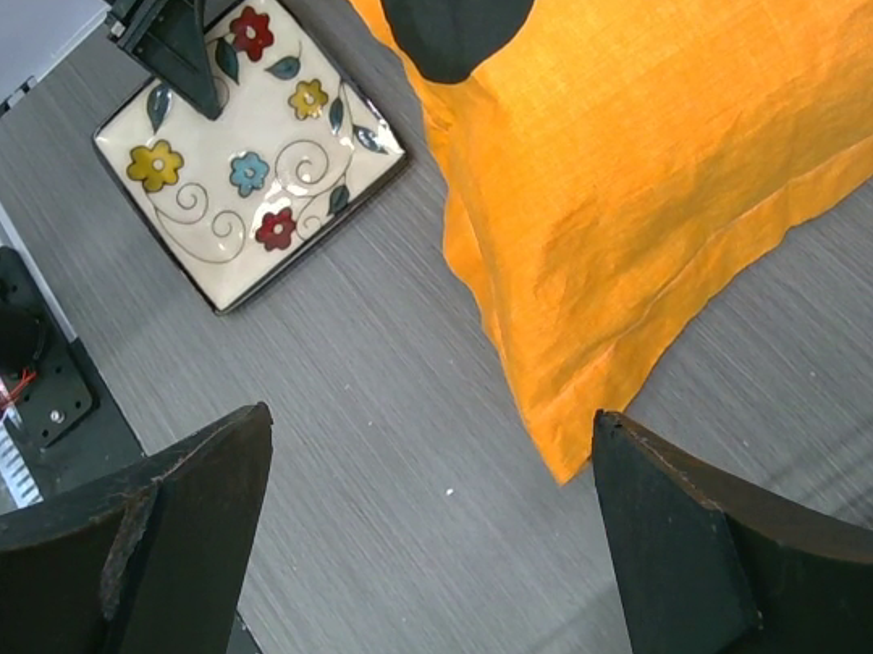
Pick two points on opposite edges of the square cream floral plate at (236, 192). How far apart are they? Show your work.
Physical span ≈ 20.9 cm
Opposite edges: (154, 231), (335, 70)
Apparent span = √((335 − 154)² + (231 − 70)²) = 242 px
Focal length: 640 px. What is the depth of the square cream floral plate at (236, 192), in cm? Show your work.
Distance = focal length × physical span ÷ apparent span = 640 × 20.9 ÷ 242 = 55.3 cm
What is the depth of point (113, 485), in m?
0.10
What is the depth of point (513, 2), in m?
0.36
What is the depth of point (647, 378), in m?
0.44
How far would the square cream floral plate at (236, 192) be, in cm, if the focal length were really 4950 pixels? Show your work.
Distance = focal length × physical span ÷ apparent span = 4950 × 20.9 ÷ 242 = 427.5 cm
